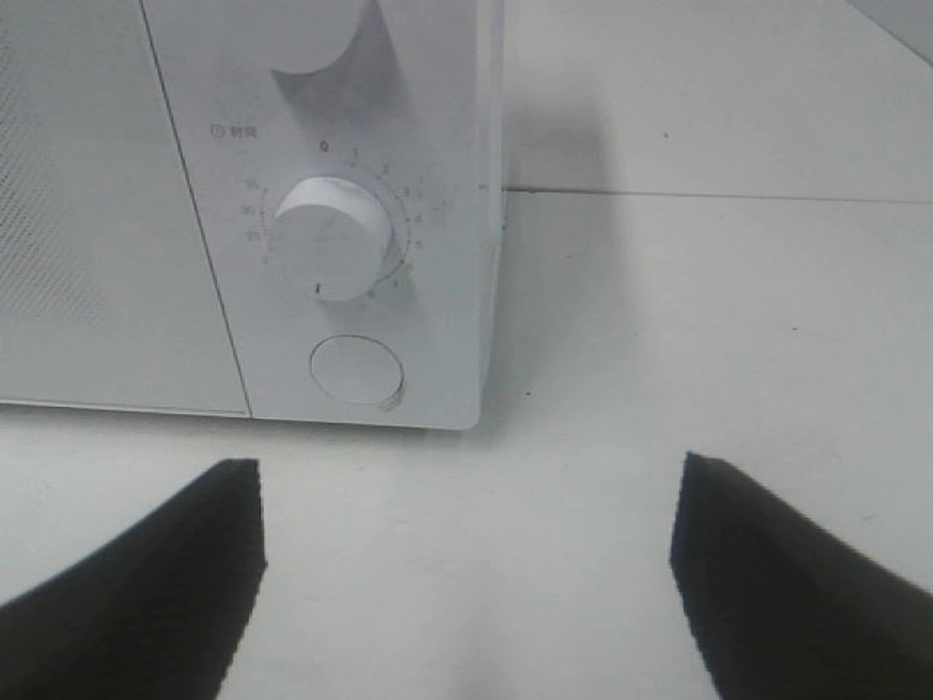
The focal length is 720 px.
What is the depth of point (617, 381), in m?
0.351
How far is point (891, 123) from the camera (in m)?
0.630
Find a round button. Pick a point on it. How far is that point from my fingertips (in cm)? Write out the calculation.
Where the fingertips would meet: pixel (468, 509), depth ≈ 12.0 cm
Round button: pixel (356, 372), depth ≈ 28.1 cm
Ahead = object depth - fingertip depth = 28.1 - 12.0 = 16.1 cm
Right of the fingertips ≈ -4.3 cm
Down from the fingertips ≈ -1.1 cm
Total distance = √(ahead² + right² + down²) = √(16.1² + (-4.3)² + (-1.1)²) = 16.7 cm
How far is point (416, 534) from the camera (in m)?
0.278
